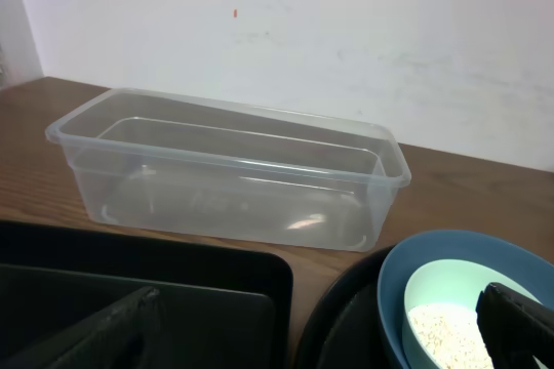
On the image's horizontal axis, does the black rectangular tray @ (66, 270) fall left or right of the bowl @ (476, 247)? left
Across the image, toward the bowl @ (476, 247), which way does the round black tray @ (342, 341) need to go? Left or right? right
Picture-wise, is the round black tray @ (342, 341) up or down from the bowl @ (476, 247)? down
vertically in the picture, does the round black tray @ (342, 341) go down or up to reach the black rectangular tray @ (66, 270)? up
